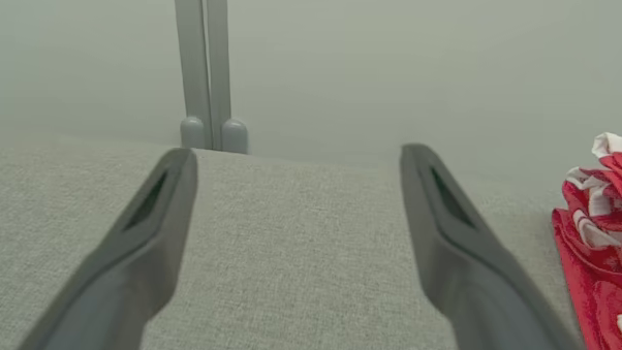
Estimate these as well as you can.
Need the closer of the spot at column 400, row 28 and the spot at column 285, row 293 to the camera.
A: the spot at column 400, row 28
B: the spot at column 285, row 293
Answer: B: the spot at column 285, row 293
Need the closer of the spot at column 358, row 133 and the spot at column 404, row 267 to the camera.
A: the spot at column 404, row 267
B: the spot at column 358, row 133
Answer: A: the spot at column 404, row 267
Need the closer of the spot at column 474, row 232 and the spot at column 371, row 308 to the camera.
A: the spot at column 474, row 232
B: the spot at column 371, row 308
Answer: A: the spot at column 474, row 232
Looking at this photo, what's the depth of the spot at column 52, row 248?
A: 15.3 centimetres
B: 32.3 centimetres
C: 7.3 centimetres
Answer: B: 32.3 centimetres
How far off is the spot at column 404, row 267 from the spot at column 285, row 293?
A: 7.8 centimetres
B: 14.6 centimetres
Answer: A: 7.8 centimetres
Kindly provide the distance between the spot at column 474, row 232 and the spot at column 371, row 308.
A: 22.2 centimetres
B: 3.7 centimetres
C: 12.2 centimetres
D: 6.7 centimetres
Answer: A: 22.2 centimetres
